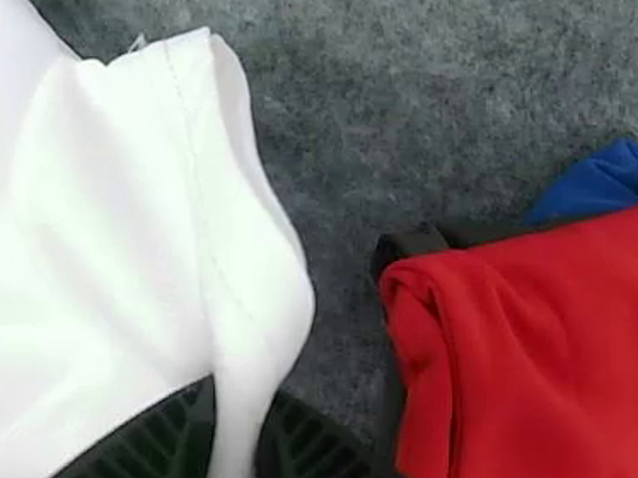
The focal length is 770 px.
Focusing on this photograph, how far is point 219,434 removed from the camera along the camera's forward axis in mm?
131

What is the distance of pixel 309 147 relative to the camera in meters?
0.246

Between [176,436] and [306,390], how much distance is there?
0.437 ft

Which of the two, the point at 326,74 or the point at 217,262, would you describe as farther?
the point at 326,74

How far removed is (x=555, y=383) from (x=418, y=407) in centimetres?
3.5

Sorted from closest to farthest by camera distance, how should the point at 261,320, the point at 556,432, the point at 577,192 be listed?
the point at 261,320 < the point at 556,432 < the point at 577,192

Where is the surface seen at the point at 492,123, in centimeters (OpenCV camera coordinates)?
(5.6, -3.8, 25.9)

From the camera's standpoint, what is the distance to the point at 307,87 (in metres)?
0.245

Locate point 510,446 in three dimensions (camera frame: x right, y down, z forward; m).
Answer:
(0.045, 0.049, 0.184)

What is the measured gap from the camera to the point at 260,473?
0.125 m

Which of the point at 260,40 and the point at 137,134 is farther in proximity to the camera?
the point at 260,40

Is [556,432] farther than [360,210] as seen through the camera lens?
No

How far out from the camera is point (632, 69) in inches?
10.66

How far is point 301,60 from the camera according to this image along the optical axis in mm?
245

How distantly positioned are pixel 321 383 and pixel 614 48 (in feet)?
0.488

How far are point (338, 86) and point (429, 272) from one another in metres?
0.089

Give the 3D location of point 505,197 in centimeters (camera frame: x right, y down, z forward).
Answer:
(6.1, -1.4, 26.1)

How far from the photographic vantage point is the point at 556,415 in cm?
18.6

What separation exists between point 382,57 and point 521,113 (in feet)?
0.165

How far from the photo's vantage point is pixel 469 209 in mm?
258

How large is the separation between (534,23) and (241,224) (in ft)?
0.527

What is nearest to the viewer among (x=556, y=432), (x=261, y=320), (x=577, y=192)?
(x=261, y=320)

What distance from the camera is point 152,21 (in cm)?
23.4
